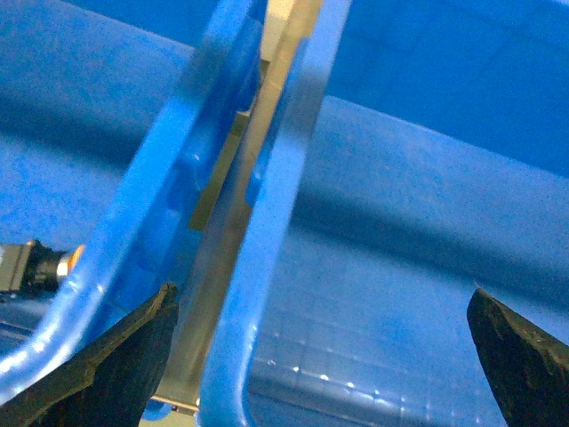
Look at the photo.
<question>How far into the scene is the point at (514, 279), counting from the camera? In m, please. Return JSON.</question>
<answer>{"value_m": 0.345}</answer>
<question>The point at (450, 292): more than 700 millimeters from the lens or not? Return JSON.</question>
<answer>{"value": false}</answer>
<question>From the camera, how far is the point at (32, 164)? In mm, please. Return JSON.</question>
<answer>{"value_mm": 300}</answer>
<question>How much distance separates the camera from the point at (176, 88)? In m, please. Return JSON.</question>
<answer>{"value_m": 0.160}</answer>
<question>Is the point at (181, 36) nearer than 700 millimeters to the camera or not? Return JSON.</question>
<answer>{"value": true}</answer>
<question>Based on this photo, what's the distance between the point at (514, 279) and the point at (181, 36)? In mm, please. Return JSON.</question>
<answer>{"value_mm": 409}</answer>
